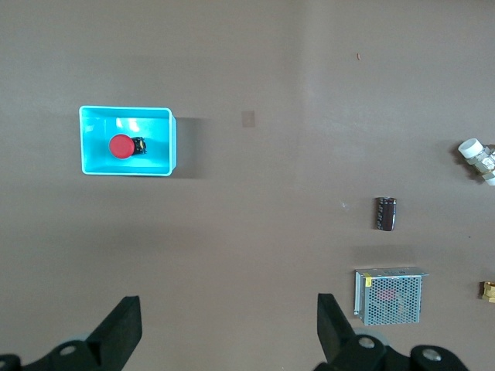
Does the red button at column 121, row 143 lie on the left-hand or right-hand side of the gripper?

left

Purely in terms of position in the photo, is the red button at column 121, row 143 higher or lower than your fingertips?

higher

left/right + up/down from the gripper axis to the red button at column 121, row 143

left by 19.5cm and up by 10.7cm

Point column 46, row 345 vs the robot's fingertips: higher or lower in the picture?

lower

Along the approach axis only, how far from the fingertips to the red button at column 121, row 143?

31.9cm

